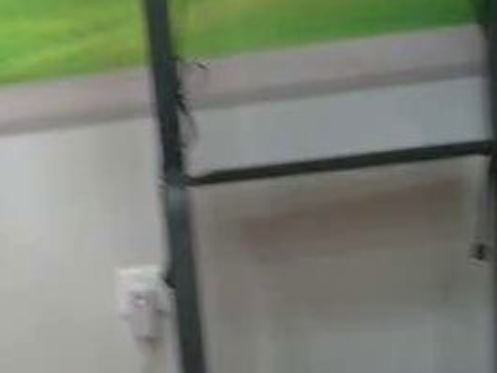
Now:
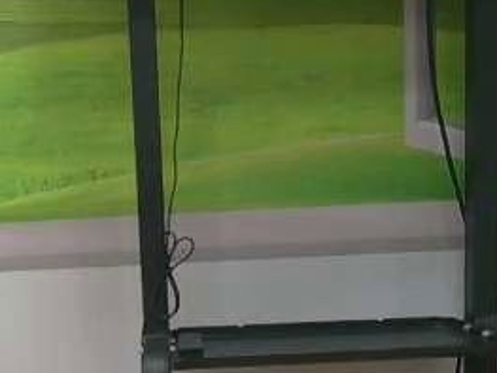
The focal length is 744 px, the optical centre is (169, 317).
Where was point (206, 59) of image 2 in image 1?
out of view
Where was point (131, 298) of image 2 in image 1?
[147, 152]
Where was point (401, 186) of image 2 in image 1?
[416, 13]
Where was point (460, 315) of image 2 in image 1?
[485, 136]
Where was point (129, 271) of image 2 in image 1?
[143, 123]
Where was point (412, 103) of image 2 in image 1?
out of view
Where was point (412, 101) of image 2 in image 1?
out of view
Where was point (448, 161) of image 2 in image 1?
out of view
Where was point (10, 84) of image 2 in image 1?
out of view
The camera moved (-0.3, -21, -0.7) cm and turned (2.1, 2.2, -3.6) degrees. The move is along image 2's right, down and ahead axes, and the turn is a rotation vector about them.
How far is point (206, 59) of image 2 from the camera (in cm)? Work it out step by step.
Match in image 1: out of view, so can't triangulate
Estimated depth ≈ 124.0 cm
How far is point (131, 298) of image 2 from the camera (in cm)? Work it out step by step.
Match in image 1: (147, 152)
Lens distortion: small
Without the rotation = (147, 152) rotated by (-2.1, -2.2, 3.6) degrees = (128, 178)
Disparity in y = 178 − 298 = -120 px
Pixels from centre = 178 − 317 = -139 px
Depth = (focal length × move down − pixels from centre × move ahead) ÷ disparity = (744 × (-21) − (-139) × (-0.7)) ÷ (-120) = (-15624 − 97.3) ÷ (-120) = -15721.3 ÷ (-120) = 131.0 cm
